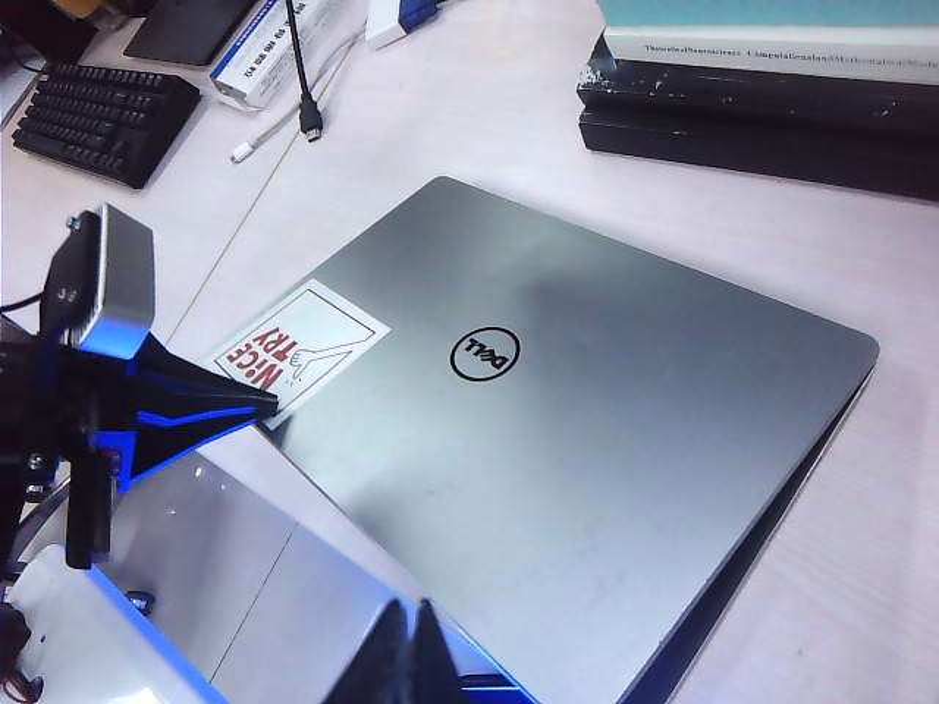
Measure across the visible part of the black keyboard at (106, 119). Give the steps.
Physical size ≈ 13.2 cm
Edges: (89, 170), (123, 70)
Size in the image = √((123 - 89)² + (170 - 70)²) = 106 px
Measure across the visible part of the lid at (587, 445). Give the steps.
Physical size ≈ 32.1 cm
Edges: (314, 277), (758, 550)
Size in the image = √((758 - 314)² + (550 - 277)²) = 521 px
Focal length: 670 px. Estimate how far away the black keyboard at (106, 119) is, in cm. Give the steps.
Depth = focal length × physical size / size in the image = 670 × 13.2 / 106 = 83.4 cm
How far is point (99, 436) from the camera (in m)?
0.30
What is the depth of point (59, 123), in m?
0.85
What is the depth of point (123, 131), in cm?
77.3
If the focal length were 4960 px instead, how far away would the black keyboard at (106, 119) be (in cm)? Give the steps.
Depth = focal length × physical size / size in the image = 4960 × 13.2 / 106 = 617.7 cm
